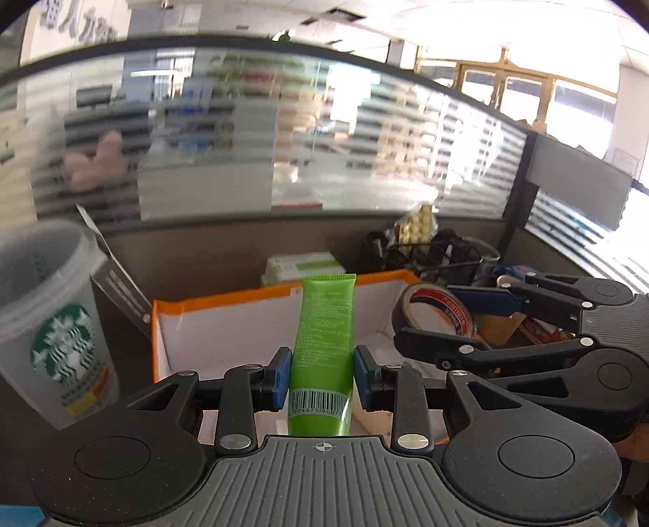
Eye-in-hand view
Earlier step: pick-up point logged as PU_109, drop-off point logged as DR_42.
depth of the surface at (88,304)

19.1 cm

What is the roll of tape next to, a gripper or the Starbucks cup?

A gripper, on the right

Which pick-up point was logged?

PU_109

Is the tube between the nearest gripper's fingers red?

No, it's green

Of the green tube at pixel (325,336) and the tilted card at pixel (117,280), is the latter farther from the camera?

yes

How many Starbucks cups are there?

Just one

